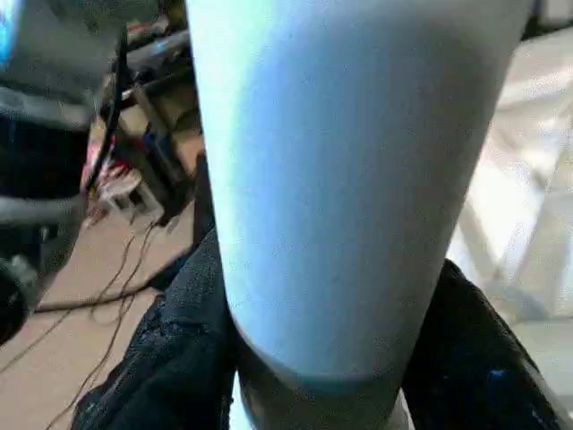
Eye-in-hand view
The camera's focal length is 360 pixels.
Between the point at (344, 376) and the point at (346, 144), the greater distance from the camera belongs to the point at (344, 376).
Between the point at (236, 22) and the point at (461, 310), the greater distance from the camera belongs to the point at (461, 310).
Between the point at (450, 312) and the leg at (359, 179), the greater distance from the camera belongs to the point at (450, 312).
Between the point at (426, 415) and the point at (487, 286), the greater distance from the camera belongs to the point at (487, 286).
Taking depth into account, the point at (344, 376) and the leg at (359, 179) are 41 mm apart.
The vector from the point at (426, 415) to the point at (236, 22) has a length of 74 mm.
